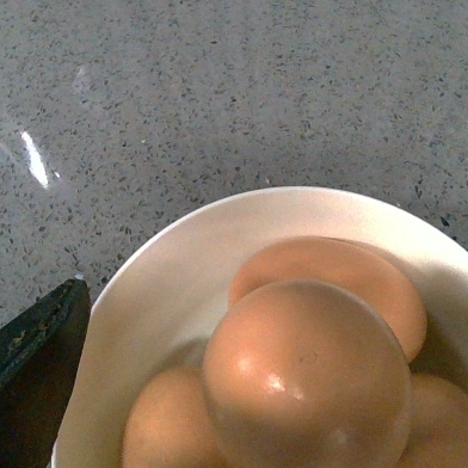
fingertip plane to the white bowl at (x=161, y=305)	1.1 in
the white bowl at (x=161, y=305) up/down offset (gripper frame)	1.1 in down
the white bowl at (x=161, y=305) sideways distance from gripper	1.2 in to the left
